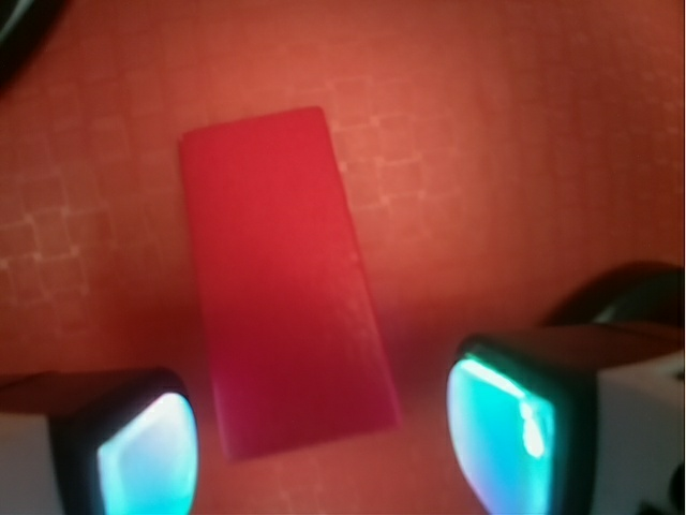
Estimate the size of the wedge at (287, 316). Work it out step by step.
True size ≈ 5.8 cm
Opposite edges: (244, 119), (315, 443)
Size in the image = sqrt((315 - 244)^2 + (443 - 119)^2) = 332 px
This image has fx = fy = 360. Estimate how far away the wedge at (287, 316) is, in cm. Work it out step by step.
Distance from the camera = focal length * true size / size in the image = 360 * 5.8 / 332 = 6.3 cm
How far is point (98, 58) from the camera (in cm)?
6.5
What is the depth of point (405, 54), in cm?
7.3
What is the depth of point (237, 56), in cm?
6.9
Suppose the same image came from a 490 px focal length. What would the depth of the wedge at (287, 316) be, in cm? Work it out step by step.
Distance from the camera = focal length * true size / size in the image = 490 * 5.8 / 332 = 8.6 cm
